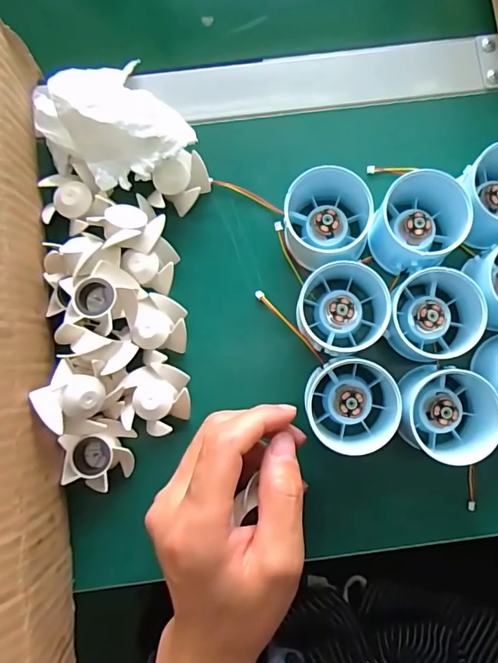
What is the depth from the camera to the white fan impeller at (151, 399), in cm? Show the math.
Opposite edges: (156, 362), (156, 437)
True size across the line of sight ≈ 4.7 cm
Size in pixels = 437 − 362 = 75 px
Focal length ≈ 450 px
Depth = focal length × true size / size in pixels = 450 × 4.7 / 75 = 28.2 cm
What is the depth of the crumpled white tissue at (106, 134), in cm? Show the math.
Opposite edges: (60, 70), (150, 178)
True size across the line of sight ≈ 8.9 cm
Size in pixels = √((150 − 60)² + (178 − 70)²) = 141 px
Depth = focal length × true size / size in pixels = 450 × 8.9 / 141 = 28.4 cm
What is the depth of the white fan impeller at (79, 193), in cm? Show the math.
Opposite edges: (38, 181), (103, 213)
True size across the line of sight ≈ 4.8 cm
Size in pixels = √((103 − 38)² + (213 − 181)²) = 72 px
Depth = focal length × true size / size in pixels = 450 × 4.8 / 72 = 30.0 cm
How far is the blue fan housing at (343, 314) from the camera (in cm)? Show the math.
Opposite edges: (296, 308), (391, 308)
True size across the line of sight ≈ 5.8 cm
Size in pixels = 391 − 296 = 95 px
Depth = focal length × true size / size in pixels = 450 × 5.8 / 95 = 27.5 cm
